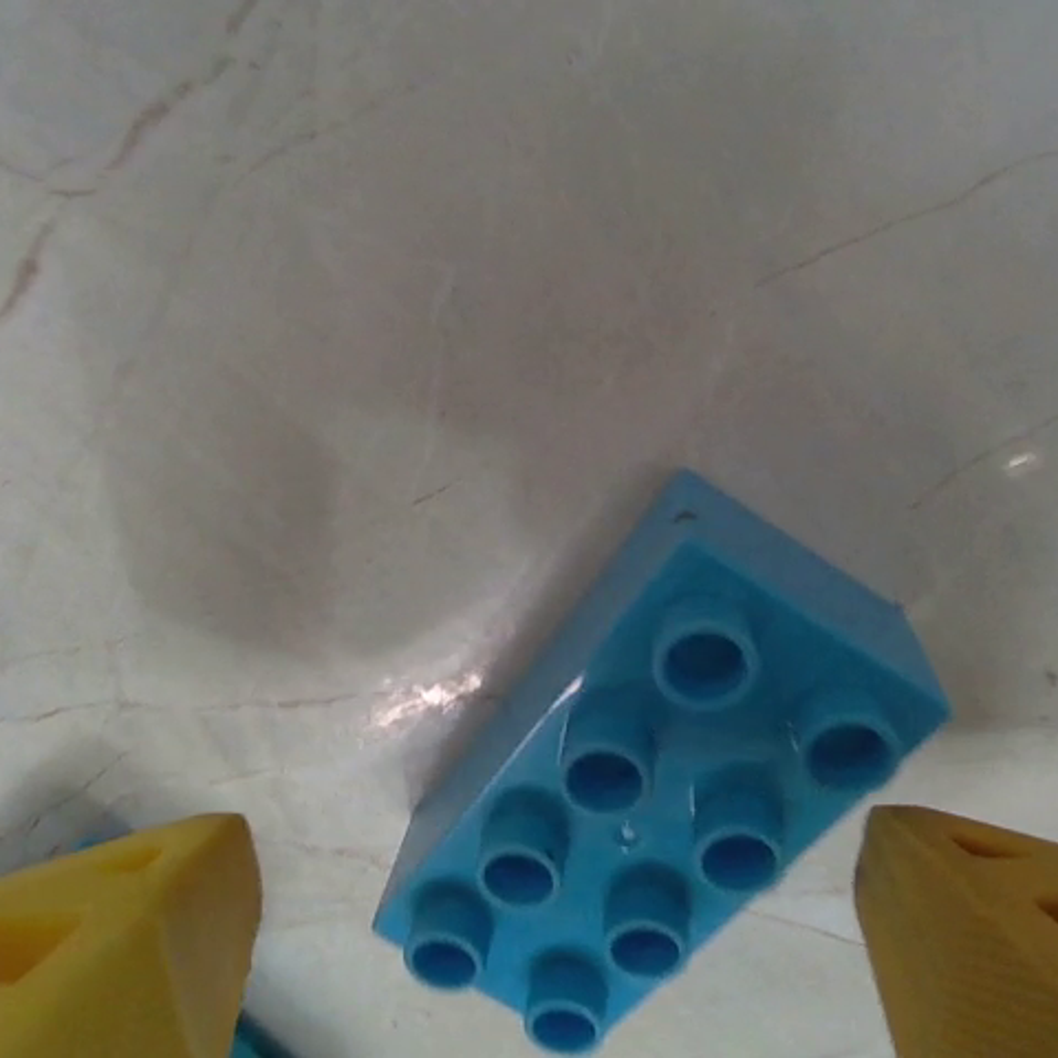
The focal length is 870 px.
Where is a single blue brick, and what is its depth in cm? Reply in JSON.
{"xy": [662, 774], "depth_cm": 8.8}
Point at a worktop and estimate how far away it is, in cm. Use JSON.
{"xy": [508, 265], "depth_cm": 8.8}
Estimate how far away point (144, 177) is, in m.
0.090
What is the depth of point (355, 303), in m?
0.092
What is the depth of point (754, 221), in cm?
8.4
